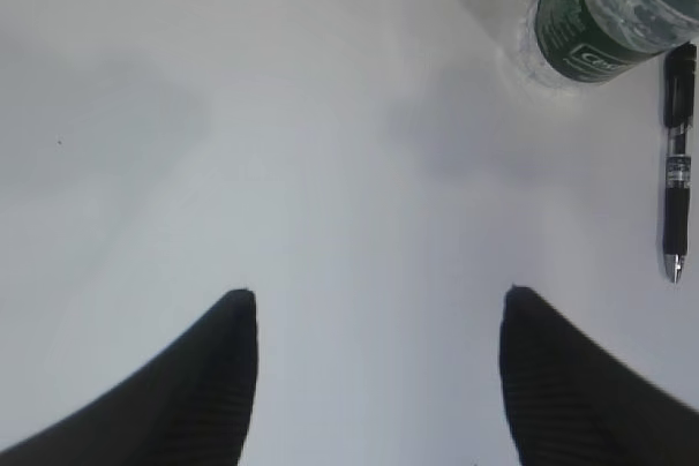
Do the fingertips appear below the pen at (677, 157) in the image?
Yep
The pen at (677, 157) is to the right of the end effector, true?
Yep
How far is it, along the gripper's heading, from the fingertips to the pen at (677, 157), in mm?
213 millimeters
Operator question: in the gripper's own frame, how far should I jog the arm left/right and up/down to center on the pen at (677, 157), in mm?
Right: 174 millimeters; down: 33 millimeters
